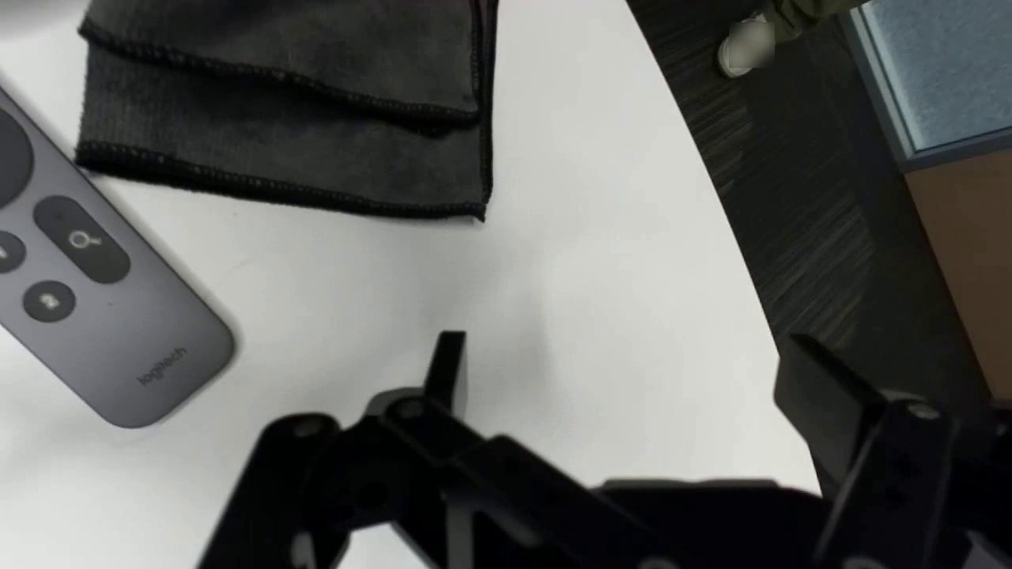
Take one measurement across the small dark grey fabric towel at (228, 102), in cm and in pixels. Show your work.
Physical span ≈ 14.9 cm
Edges: (84, 99), (490, 109)
Apparent span = √((490 - 84)² + (109 - 99)²) = 406 px
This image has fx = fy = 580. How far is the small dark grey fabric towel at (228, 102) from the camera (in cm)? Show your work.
Depth = focal length · physical span / apparent span = 580 · 14.9 / 406 = 21.3 cm
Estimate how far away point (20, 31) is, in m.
0.190
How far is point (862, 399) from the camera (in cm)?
12.4
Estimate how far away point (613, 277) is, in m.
0.305
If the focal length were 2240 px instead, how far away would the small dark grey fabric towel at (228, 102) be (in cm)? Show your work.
Depth = focal length · physical span / apparent span = 2240 · 14.9 / 406 = 82.2 cm
